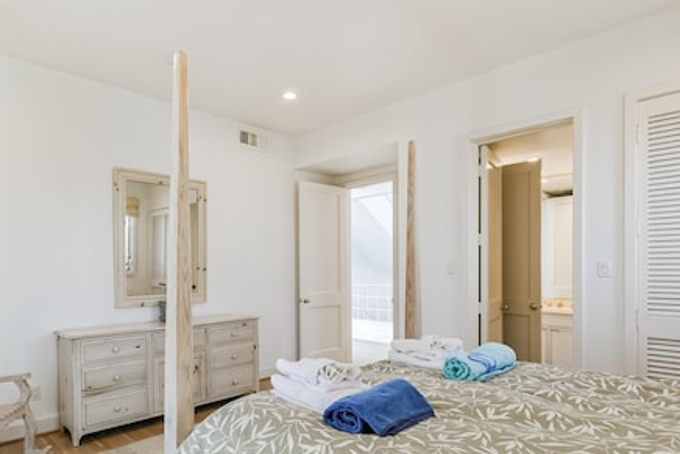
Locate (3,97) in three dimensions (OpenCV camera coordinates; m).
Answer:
(-2.28, -0.88, 2.68)

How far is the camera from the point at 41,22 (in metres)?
2.36

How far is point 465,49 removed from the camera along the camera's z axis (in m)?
3.05

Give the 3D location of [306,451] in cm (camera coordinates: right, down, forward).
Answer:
(-9, 61, 109)

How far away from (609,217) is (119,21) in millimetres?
3153

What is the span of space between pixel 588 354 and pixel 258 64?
9.48 feet

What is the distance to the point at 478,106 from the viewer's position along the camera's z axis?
3.45 m

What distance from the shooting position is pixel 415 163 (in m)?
3.74

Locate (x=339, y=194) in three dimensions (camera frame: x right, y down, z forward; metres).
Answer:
(-0.04, -0.36, 4.94)

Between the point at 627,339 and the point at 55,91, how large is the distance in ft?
13.5

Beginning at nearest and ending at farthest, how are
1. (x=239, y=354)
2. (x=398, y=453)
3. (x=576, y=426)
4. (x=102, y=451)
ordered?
1. (x=398, y=453)
2. (x=576, y=426)
3. (x=102, y=451)
4. (x=239, y=354)

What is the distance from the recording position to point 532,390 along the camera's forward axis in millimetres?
1707

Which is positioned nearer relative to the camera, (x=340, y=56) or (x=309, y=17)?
(x=309, y=17)

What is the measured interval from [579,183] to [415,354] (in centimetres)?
168

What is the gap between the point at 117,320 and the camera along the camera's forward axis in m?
3.12

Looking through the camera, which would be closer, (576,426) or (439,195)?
(576,426)

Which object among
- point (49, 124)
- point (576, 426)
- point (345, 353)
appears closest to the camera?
point (576, 426)

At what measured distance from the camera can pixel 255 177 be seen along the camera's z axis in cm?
429

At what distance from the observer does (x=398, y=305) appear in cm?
387

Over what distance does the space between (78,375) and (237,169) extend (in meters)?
2.34

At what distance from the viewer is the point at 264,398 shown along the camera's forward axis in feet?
4.76

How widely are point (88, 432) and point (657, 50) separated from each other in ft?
13.9

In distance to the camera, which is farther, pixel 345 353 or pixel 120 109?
pixel 345 353
